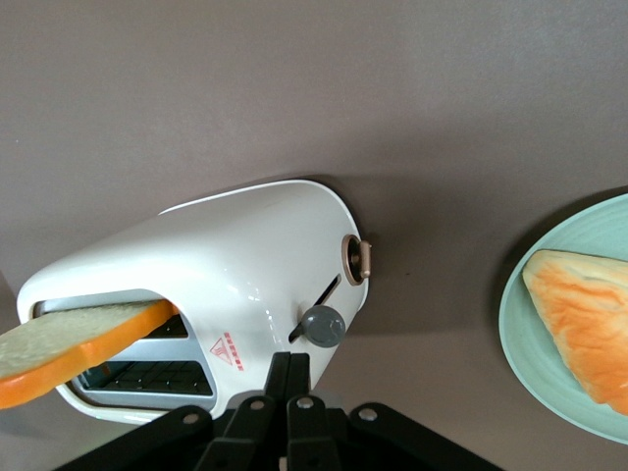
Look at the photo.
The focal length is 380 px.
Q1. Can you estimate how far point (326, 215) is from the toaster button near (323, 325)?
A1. 4.0 inches.

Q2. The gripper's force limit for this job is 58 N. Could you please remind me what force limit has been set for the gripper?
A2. 58 N

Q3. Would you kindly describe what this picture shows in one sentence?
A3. A black gripper reaches in from the bottom edge towards a white toaster with a slice of bread by its slots, while a piece of golden-brown bread or pastry sits on a pale green plate to the right.

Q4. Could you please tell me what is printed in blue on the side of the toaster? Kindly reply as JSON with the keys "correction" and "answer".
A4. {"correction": "The printing on the toaster is red, not blue.", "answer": "A triangular warning symbol with some small characters beside it"}

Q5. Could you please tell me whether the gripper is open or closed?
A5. It looks closed, or nearly so.

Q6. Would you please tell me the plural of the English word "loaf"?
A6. Loaves

